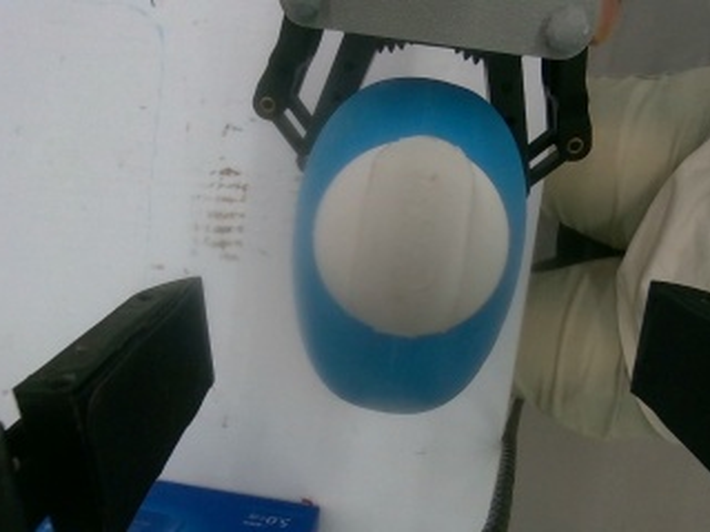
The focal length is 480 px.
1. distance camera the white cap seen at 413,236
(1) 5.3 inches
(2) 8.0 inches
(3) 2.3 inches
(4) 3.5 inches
4
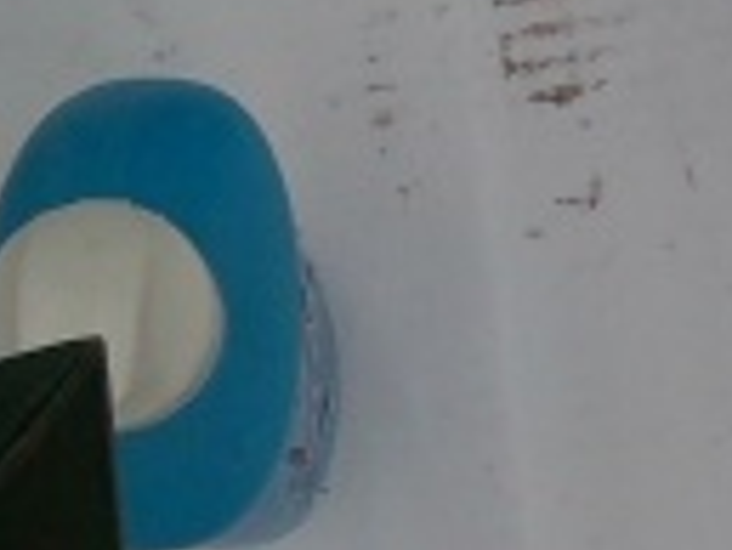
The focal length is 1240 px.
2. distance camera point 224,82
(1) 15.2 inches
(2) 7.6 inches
1
